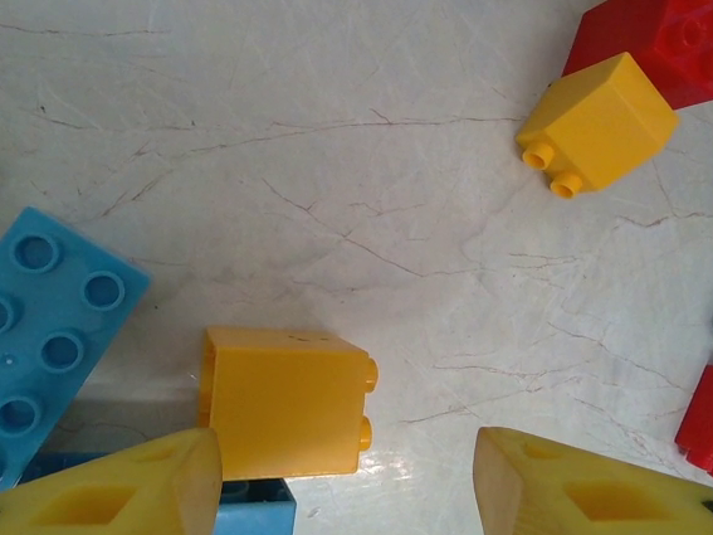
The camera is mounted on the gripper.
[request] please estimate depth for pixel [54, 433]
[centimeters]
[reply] 13 cm
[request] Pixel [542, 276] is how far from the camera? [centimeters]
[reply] 19 cm
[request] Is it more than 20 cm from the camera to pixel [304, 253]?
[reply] No
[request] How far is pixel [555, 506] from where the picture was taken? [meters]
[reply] 0.06 m
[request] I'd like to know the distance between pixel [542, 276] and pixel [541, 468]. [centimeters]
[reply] 12 cm
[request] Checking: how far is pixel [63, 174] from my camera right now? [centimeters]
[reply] 13 cm
